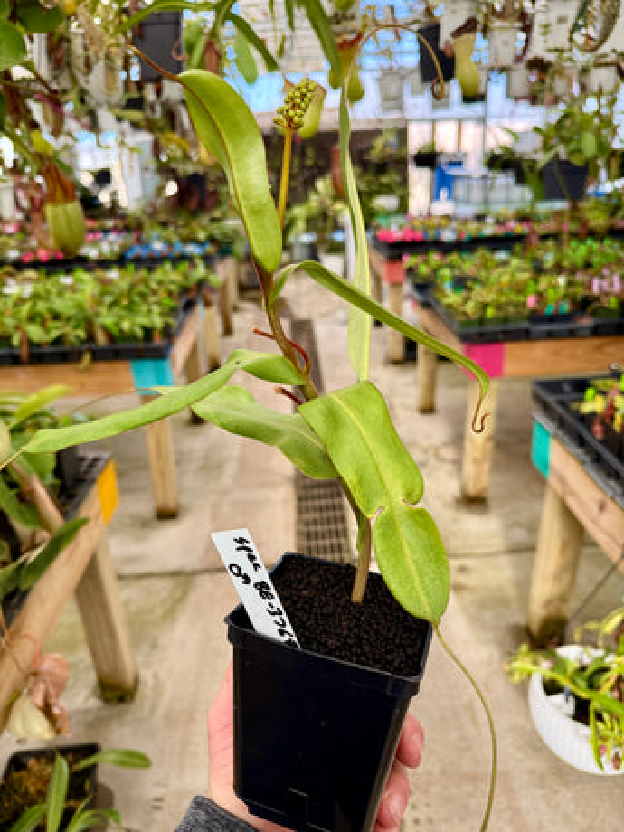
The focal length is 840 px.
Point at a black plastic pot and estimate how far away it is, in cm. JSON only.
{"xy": [160, 44], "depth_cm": 158.1}
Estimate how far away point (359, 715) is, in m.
0.930
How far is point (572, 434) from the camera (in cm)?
162.8
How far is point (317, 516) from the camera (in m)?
2.321
